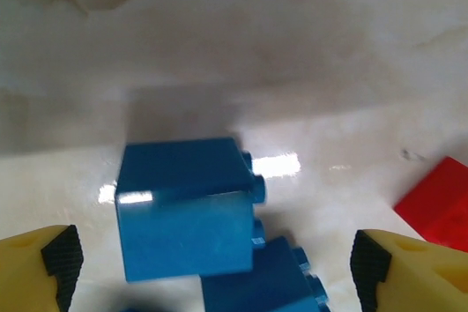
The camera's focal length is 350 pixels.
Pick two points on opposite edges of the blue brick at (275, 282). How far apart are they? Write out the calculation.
True size ≈ 4.6 cm
Opposite edges: (201, 282), (320, 282)
Size in the image = 320 - 201 = 119 px
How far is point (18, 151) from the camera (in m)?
0.116
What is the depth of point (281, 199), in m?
0.137
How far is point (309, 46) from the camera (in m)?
0.118
